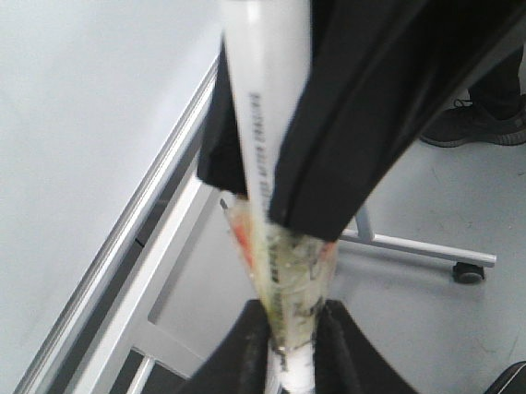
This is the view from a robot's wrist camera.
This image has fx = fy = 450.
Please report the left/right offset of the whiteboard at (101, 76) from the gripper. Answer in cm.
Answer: 11.2 cm left, more or less.
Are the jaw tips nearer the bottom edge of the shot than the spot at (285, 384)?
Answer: No.
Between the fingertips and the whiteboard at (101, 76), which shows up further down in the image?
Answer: In the image, the fingertips appear further down.
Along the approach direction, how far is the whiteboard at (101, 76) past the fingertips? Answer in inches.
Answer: About 7.3 in.
